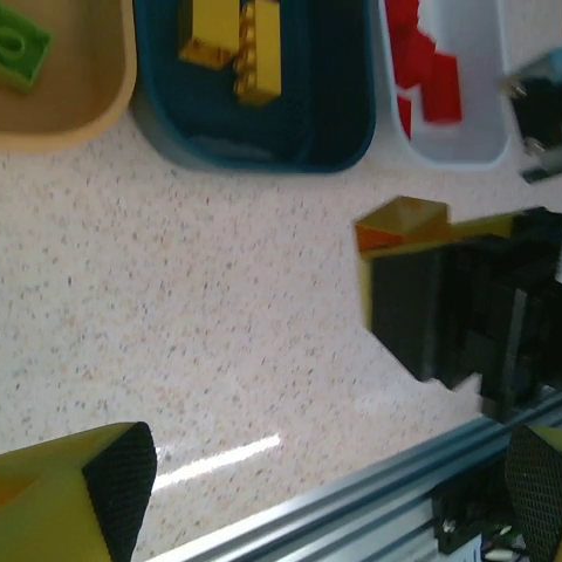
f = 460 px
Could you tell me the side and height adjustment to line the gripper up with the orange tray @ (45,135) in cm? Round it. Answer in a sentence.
To line the gripper up with the orange tray @ (45,135), it should move 13 centimeters left and 4 centimeters up.
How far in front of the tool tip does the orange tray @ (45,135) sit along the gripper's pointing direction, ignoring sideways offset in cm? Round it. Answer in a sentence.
The along-axis distance from the fingertips to the orange tray @ (45,135) works out to 15 centimeters.
